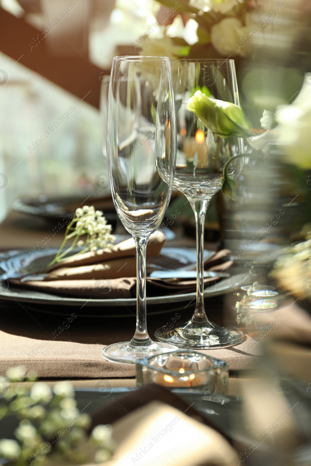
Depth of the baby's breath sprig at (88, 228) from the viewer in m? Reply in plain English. The baby's breath sprig at (88, 228) sits about 0.636 metres away.
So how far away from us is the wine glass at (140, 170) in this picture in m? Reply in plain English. 0.493 metres, roughly.
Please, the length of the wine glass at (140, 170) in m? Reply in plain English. I'd say 0.220 metres.
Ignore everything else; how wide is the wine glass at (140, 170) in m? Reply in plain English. Just about 0.046 metres.
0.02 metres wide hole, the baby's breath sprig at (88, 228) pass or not Nope
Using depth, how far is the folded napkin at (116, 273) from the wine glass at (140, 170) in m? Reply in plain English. That's roughly 0.132 metres.
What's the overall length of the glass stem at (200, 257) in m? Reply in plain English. I'd put the glass stem at (200, 257) at 0.104 metres.
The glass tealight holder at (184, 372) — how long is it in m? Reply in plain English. It measures roughly 0.057 metres.
